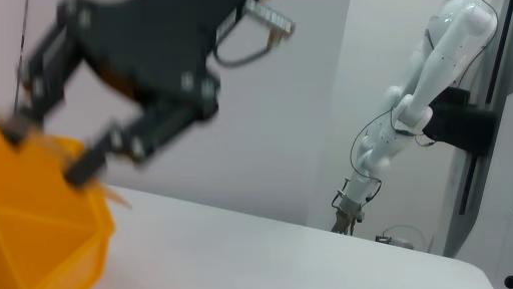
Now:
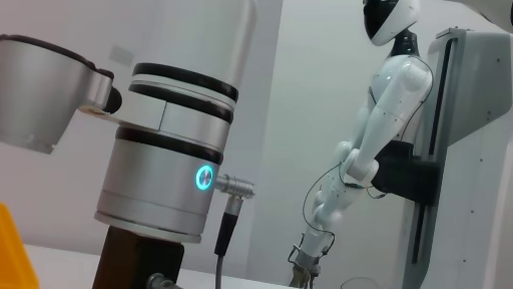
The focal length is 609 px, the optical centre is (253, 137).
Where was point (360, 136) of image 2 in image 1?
[413, 82]
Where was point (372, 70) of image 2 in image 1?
[431, 12]
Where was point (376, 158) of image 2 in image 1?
[430, 104]
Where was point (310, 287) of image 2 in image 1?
[350, 232]
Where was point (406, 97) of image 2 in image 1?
[467, 42]
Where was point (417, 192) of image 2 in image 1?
[470, 141]
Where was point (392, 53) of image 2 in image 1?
out of view
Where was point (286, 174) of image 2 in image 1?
[330, 118]
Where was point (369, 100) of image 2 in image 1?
[425, 44]
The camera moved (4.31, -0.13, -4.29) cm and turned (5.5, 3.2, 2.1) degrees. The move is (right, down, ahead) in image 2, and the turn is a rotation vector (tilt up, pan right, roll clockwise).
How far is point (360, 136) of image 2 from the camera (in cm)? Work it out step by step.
Match in image 1: (413, 82)
Lens distortion: small
Corrected for the turn = (413, 82) rotated by (-5.5, -3.2, -2.1) degrees = (375, 136)
Shift in x = 375 - 360 = 15 px
Pixels from centre = 375 - 253 = 122 px
Depth = (focal length * move right - pixels from centre * move ahead) / shift = (609 * 4.31 - 122 * (-4.29)) / 15 = (2624.79 - (-523.38)) / 15 = 3148.17 / 15 = 209.9 cm
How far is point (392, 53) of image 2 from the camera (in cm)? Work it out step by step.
Match in image 1: out of view, so can't triangulate
Depth by eye ~ 201.7 cm
